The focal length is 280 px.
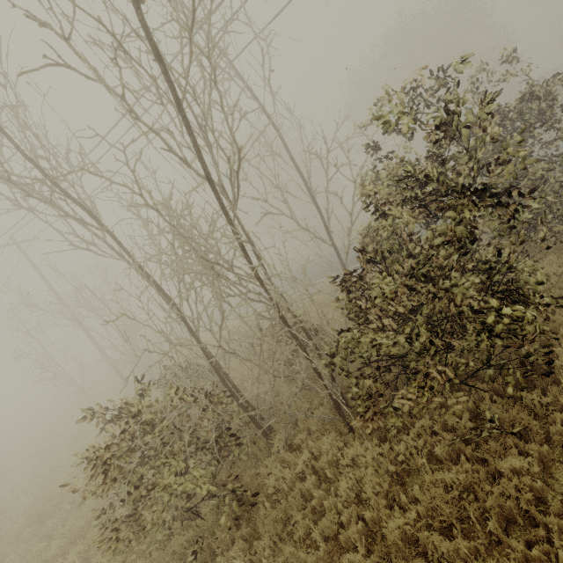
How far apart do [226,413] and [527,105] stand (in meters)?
10.9

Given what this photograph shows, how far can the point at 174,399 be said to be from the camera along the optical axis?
5.58 metres

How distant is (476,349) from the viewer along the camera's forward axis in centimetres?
510

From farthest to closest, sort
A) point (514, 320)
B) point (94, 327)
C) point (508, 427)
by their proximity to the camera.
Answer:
point (94, 327) > point (508, 427) > point (514, 320)

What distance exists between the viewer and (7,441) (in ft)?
80.8

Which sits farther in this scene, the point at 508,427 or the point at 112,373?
the point at 112,373

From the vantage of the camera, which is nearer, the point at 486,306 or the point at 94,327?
the point at 486,306

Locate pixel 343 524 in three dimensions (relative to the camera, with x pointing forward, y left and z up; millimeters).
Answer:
(4988, -1099, -4310)

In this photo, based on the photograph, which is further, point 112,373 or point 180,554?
point 112,373

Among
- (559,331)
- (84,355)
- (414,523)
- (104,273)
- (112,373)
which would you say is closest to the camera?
(414,523)

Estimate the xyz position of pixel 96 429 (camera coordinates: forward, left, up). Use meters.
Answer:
(15.05, 9.90, -7.92)

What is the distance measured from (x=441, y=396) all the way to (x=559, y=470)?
75.6 inches

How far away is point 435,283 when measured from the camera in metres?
4.06

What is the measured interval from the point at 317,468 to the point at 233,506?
6.03ft

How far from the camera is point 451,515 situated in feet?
12.7

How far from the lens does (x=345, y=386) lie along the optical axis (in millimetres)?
7898

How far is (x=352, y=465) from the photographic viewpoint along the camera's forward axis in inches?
215

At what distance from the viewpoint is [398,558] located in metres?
3.91

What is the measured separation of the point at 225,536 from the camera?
5703mm

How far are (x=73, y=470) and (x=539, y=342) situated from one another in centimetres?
1710

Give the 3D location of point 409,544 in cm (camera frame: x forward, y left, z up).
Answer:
(408, -186, -382)
